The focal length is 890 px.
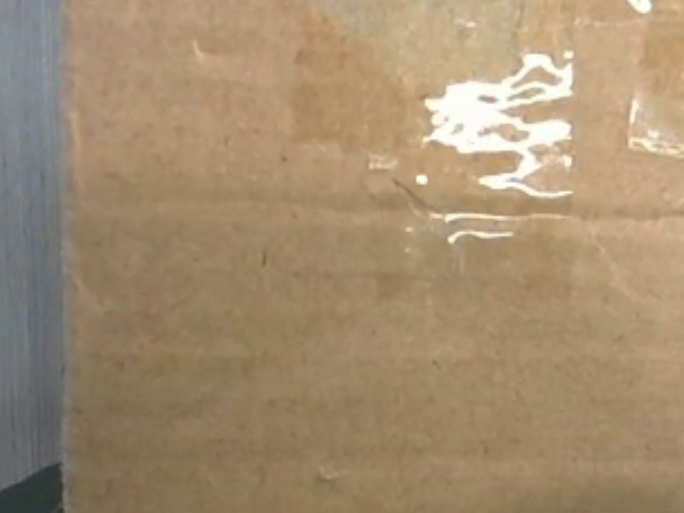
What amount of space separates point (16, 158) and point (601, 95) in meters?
0.308

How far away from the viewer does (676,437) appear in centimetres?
7.6

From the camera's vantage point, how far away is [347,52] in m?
0.067

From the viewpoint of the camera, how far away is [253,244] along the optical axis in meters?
0.069

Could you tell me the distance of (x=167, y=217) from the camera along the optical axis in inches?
2.71

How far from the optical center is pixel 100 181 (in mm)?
68

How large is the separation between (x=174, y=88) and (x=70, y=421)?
0.091 ft

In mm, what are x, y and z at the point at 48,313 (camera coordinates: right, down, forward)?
(-108, 22, 336)

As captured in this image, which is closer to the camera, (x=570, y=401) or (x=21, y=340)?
(x=570, y=401)

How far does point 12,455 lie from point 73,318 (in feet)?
0.921

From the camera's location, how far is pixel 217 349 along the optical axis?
71 mm

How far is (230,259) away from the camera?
7.0cm

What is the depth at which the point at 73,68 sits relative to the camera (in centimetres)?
6.7

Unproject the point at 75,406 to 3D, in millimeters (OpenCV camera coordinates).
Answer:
(-21, 12, 72)

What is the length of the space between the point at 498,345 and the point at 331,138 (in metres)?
0.022

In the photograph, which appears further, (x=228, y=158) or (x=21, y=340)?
(x=21, y=340)

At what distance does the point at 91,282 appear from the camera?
0.229 feet

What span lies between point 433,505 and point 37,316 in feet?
0.940

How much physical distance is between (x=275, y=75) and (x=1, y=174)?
29.8 cm

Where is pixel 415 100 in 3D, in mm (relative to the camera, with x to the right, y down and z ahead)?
(6, -12, 68)

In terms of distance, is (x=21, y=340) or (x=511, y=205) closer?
(x=511, y=205)
